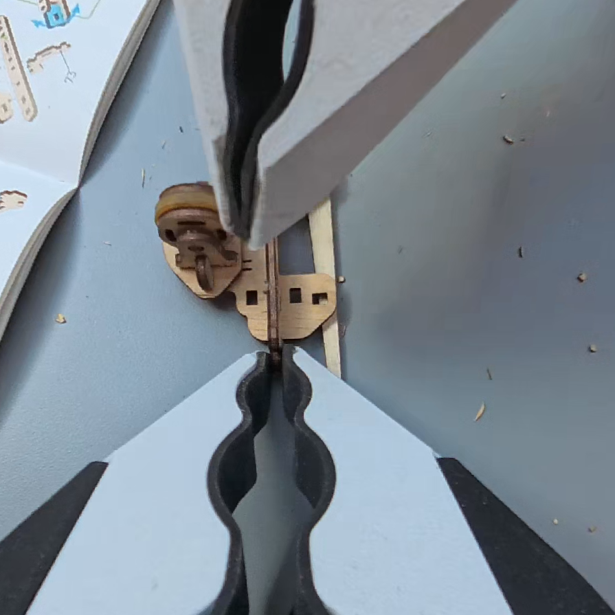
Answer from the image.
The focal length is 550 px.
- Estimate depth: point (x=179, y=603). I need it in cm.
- 6.5 centimeters.
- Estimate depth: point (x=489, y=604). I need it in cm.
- 6.6 centimeters.
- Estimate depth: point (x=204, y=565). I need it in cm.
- 7.1 centimeters.
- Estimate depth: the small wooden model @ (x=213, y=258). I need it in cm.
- 14.8 centimeters.
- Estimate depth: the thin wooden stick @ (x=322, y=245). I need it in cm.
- 16.6 centimeters.
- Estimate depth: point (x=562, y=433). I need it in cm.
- 15.1 centimeters.
